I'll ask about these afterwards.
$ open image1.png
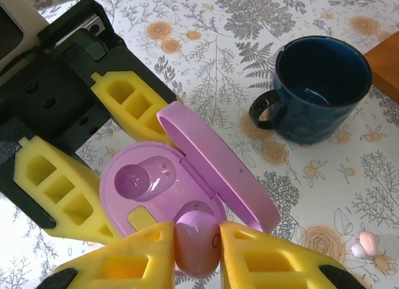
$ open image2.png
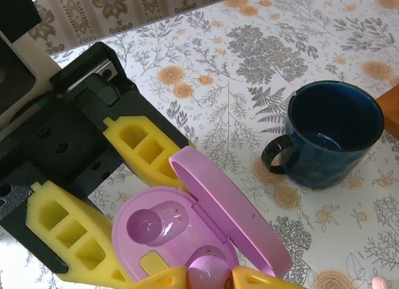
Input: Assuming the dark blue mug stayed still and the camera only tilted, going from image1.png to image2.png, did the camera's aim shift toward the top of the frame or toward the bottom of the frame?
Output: toward the top of the frame
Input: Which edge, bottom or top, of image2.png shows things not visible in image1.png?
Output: top
